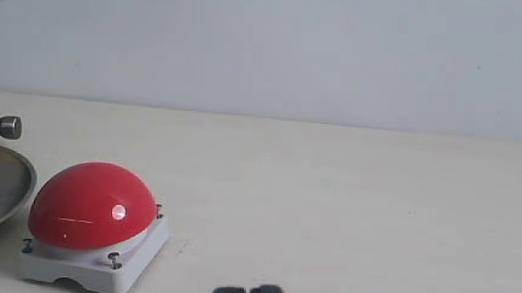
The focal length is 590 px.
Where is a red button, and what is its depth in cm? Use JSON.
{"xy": [94, 205], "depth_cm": 42.3}
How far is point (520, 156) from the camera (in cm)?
63.5
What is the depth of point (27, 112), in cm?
73.6
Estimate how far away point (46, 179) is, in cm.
58.8
